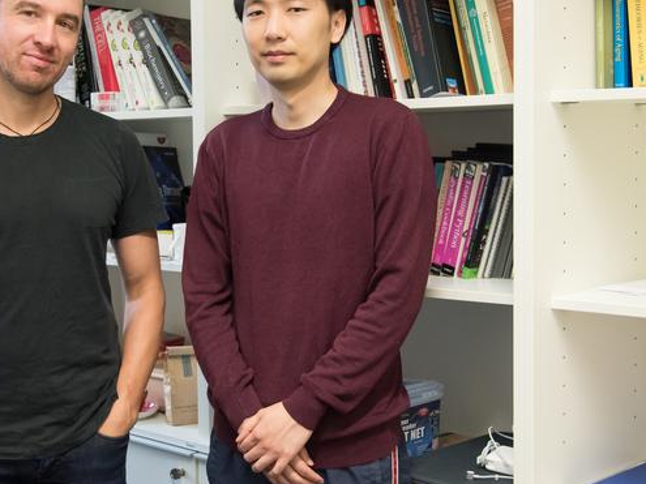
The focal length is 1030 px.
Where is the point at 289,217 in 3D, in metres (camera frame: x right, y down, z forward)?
(-0.06, -0.04, 1.80)

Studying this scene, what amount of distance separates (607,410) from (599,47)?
68 cm

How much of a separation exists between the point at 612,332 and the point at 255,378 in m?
0.70

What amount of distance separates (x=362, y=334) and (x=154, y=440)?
85 centimetres

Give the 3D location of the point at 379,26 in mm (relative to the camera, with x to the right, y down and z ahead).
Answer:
(113, -436, 2080)

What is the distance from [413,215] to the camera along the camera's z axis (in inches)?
68.9

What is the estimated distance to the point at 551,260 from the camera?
5.96 ft

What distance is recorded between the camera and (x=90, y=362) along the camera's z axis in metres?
1.84

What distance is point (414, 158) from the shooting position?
5.82ft

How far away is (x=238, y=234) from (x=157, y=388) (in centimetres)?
84

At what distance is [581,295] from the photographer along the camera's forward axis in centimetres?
185

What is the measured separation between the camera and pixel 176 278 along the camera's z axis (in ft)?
9.28

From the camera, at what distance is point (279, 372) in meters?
1.80

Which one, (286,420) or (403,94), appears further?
(403,94)

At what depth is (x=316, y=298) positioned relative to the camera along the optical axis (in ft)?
5.85

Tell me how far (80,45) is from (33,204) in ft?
3.10

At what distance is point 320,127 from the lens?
5.96 ft

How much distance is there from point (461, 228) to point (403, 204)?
12.0 inches

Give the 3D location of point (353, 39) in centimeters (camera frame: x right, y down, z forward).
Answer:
(6, -41, 211)
